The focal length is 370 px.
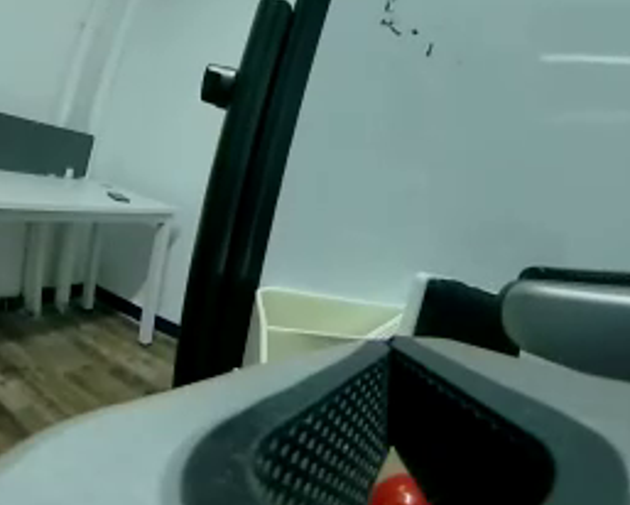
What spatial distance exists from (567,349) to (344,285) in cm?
14.8

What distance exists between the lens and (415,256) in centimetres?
24.7

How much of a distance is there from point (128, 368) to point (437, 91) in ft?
6.564

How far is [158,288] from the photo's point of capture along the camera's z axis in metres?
2.085

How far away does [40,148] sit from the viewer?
5.405ft

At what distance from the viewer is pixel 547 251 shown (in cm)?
27.4

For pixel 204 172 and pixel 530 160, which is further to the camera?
pixel 204 172

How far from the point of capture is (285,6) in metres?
0.183

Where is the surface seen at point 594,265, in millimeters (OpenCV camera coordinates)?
(258, 25, 293)

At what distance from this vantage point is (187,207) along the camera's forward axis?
1.996 m

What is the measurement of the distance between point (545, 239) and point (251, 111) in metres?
0.248

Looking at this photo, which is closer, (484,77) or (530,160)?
(484,77)

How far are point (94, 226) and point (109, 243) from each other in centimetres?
13.7

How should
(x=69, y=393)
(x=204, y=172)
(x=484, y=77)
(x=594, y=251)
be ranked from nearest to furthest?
(x=484, y=77) → (x=594, y=251) → (x=69, y=393) → (x=204, y=172)

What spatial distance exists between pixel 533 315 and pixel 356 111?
157 millimetres

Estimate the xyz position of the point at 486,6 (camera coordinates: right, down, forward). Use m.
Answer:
(0.125, -0.180, 0.214)

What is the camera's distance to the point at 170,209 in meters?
1.921

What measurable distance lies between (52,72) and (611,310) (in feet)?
7.694

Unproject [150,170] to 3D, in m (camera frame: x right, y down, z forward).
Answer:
(-0.933, -0.428, 2.009)

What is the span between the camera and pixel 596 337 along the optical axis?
3.96 inches

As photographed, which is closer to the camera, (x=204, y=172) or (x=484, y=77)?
(x=484, y=77)

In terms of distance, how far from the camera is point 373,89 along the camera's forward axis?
0.215 metres

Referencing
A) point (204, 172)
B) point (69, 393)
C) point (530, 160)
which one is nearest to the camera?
point (530, 160)
